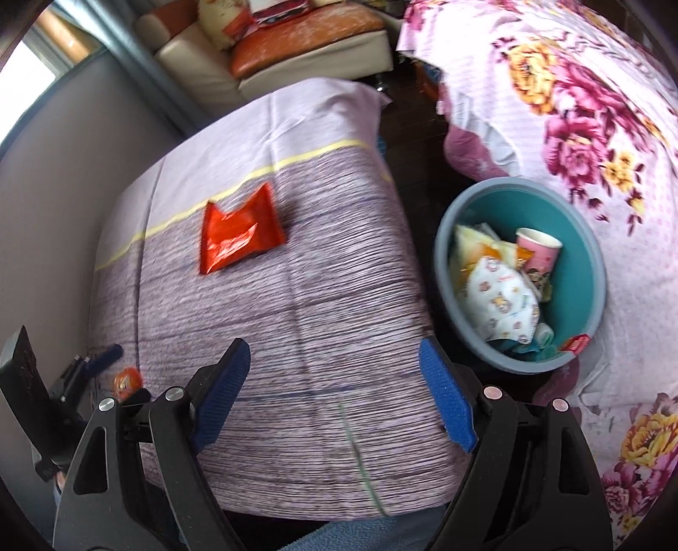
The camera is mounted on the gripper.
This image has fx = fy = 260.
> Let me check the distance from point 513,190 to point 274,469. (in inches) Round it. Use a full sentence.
The distance from point 513,190 to point 274,469 is 16 inches.
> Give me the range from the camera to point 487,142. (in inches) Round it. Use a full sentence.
Point 487,142 appears at a camera distance of 17 inches.
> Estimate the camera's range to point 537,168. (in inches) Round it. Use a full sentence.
The camera is separated from point 537,168 by 11 inches.
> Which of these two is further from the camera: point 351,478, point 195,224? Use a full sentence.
Of the pair point 351,478 and point 195,224, the one farther out is point 195,224.
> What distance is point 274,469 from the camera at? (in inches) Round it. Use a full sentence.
As far as I can tell, point 274,469 is 7 inches from the camera.
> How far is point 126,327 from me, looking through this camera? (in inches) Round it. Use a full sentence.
The camera's distance to point 126,327 comes out to 12 inches.
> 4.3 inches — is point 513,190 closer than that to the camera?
No.
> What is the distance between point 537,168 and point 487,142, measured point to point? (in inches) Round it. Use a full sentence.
A straight line from point 537,168 to point 487,142 would be 7 inches long.
